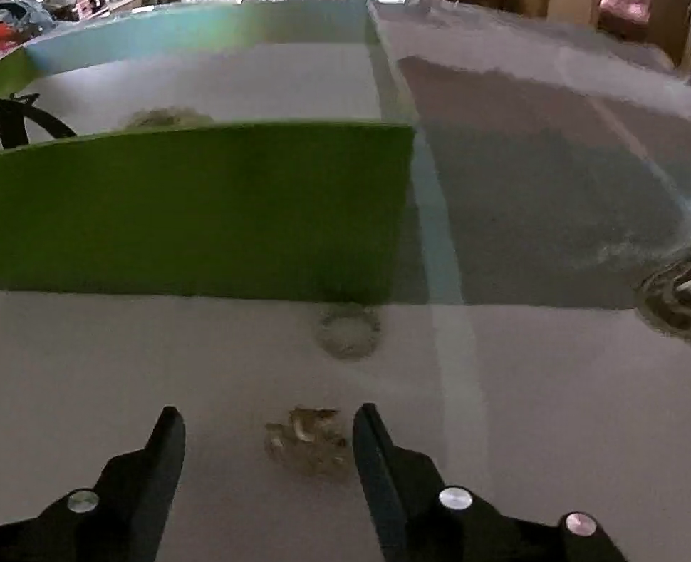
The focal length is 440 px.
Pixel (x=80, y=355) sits 0.144 metres from the camera.
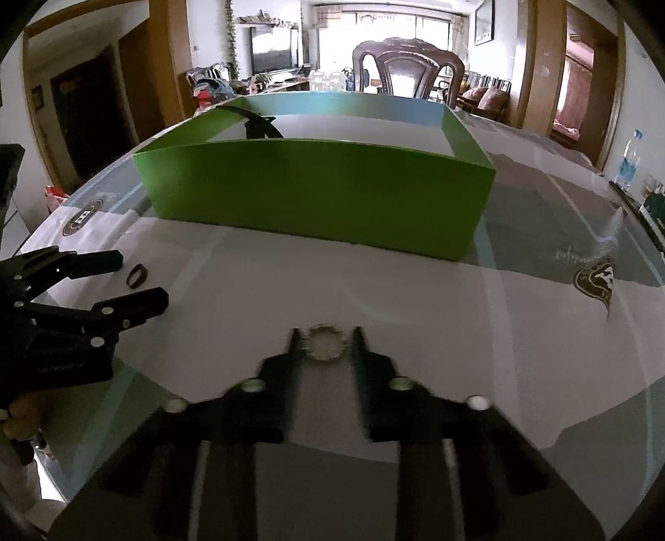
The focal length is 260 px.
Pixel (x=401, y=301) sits 0.149 metres from the camera.
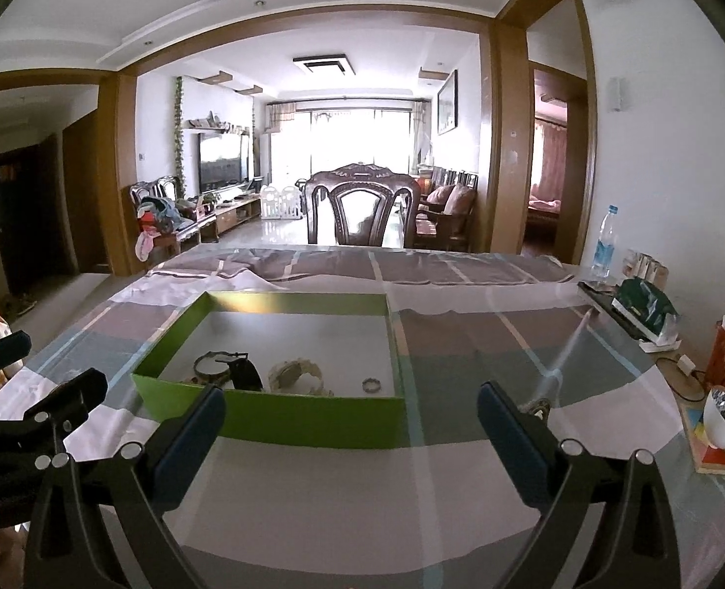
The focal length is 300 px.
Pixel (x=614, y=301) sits 0.484 metres from the camera.
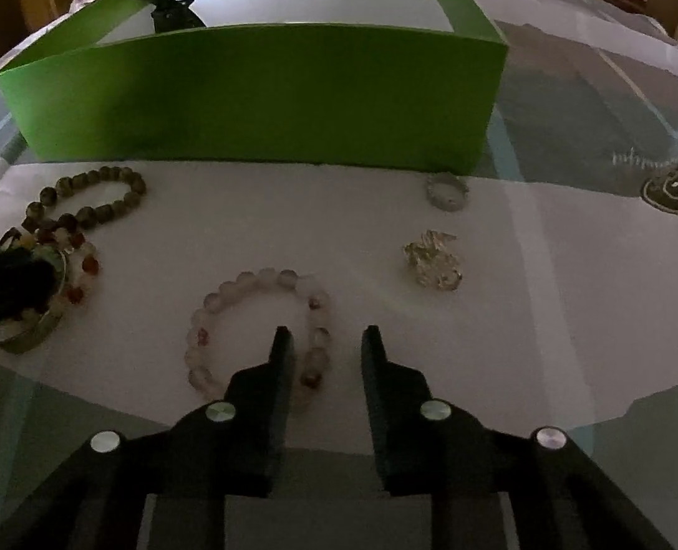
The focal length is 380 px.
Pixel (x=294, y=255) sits 0.156 metres from the camera.
